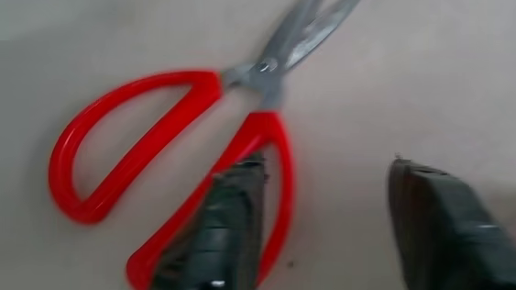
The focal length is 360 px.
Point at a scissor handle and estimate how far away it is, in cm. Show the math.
Position in the image: (261, 128)
Edges: (56, 202), (181, 72)
Apparent size = √((181 - 56)² + (202 - 72)²) = 180 px
True size ≈ 7.1 cm
Distance = focal length · true size / apparent size = 360 · 7.1 / 180 = 14.2 cm
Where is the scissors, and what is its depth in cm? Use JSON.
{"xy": [304, 28], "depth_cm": 16.0}
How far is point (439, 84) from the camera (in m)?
0.142
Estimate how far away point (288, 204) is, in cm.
12.7
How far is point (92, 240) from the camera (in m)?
0.131
